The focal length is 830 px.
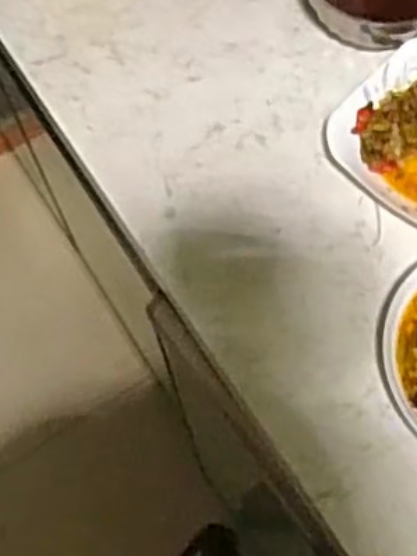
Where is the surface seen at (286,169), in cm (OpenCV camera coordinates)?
(6.1, -8.4, 63.6)

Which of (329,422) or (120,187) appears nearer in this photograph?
(329,422)

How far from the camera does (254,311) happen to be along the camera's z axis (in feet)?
1.94

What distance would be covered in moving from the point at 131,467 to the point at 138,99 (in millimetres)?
757

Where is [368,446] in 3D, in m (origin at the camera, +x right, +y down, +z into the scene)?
(0.105, 0.109, 0.547)

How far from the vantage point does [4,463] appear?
134.1cm

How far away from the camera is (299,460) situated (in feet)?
1.81

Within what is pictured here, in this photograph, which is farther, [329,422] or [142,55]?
[142,55]

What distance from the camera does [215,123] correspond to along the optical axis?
65.7 centimetres

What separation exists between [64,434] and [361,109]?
85.7 cm

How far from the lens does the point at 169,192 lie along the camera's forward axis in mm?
633

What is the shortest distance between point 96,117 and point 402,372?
307 mm

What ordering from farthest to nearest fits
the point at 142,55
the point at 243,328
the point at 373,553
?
the point at 142,55, the point at 243,328, the point at 373,553

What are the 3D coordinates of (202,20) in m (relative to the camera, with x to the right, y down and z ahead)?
(-0.005, -0.220, 0.699)

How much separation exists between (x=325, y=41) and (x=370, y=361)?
27.8 centimetres

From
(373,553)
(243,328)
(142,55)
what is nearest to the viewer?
(373,553)

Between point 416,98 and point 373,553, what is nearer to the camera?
point 373,553

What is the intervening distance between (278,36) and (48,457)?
0.85m

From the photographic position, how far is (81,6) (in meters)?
0.71

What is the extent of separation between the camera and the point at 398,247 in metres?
0.60

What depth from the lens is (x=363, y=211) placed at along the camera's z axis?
61.8cm

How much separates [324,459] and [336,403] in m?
0.04

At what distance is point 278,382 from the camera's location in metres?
0.57
